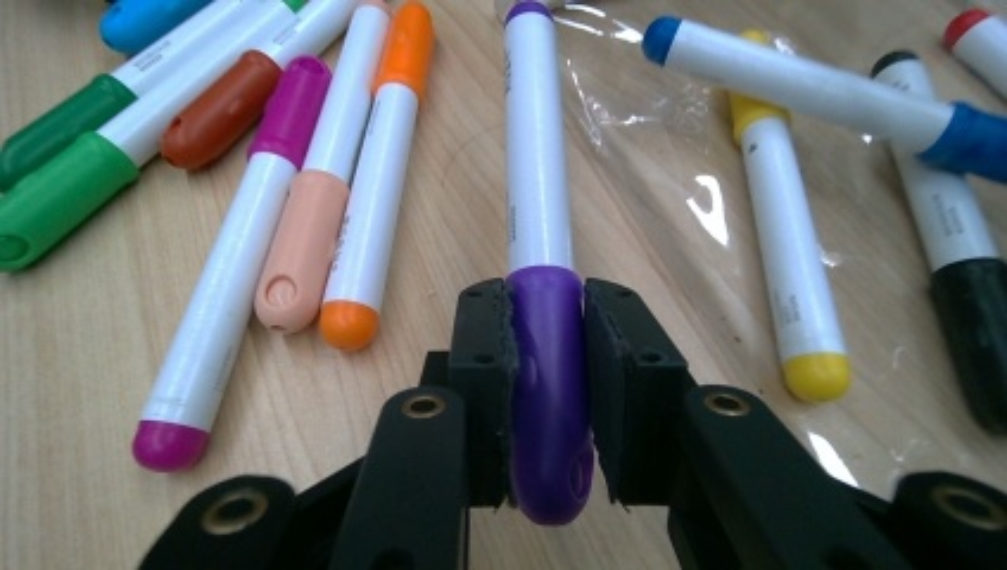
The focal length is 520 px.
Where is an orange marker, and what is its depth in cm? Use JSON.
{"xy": [355, 290], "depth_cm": 13.4}
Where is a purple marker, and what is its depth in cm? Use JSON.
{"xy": [179, 409], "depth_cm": 11.8}
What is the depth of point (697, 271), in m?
0.156
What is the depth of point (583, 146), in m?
0.179
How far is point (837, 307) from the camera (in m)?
0.151
